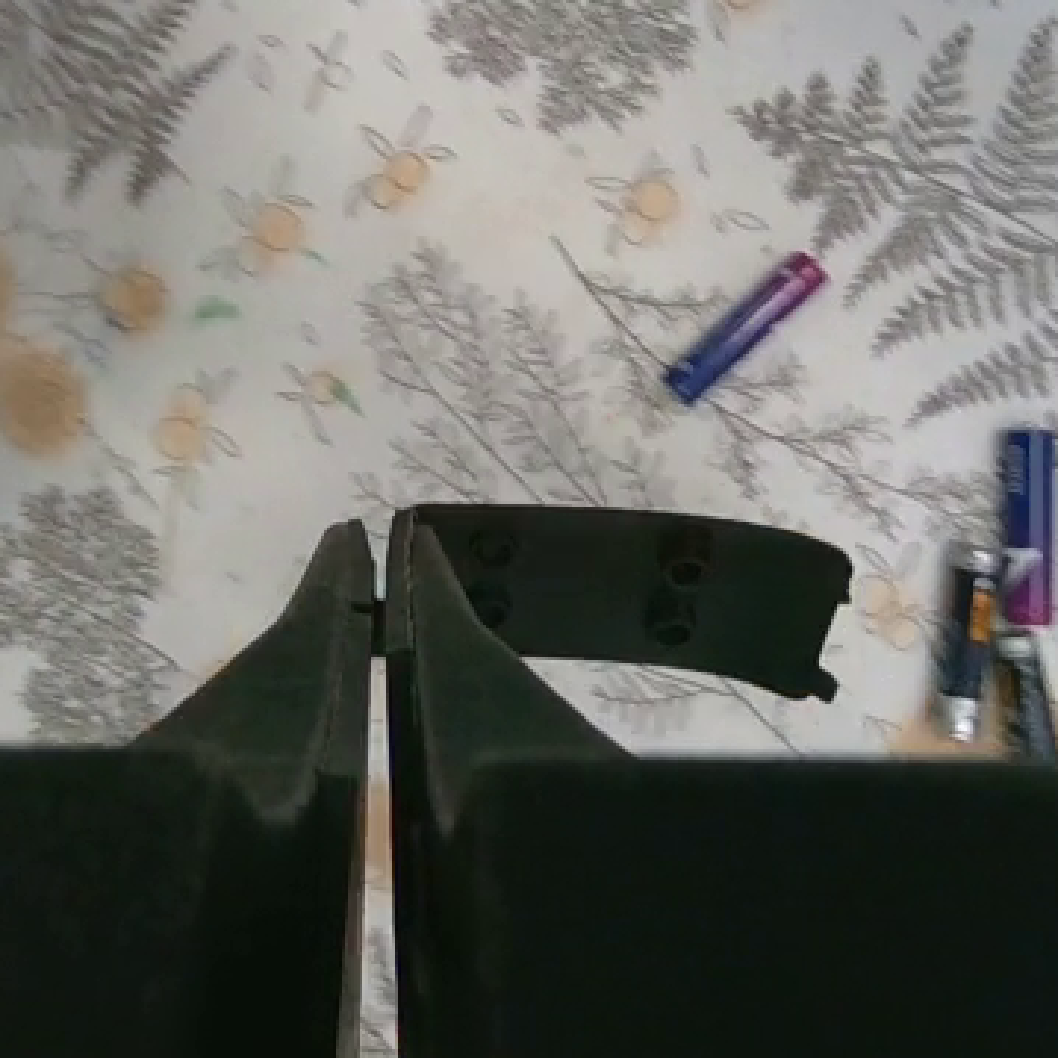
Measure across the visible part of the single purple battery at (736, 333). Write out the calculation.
Actual size: about 4.3 cm
Edges: (672, 393), (815, 260)
Size in pixels = sqrt((815 - 672)^2 + (393 - 260)^2) = 195 px
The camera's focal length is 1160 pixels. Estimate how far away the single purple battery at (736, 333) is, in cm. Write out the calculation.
Depth = focal length * actual size / size in pixels = 1160 * 4.3 / 195 = 25.6 cm
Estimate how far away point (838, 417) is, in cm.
26.7
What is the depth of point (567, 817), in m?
0.033
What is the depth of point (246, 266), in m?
0.300
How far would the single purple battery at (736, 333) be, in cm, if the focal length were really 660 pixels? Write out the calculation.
Depth = focal length * actual size / size in pixels = 660 * 4.3 / 195 = 14.6 cm
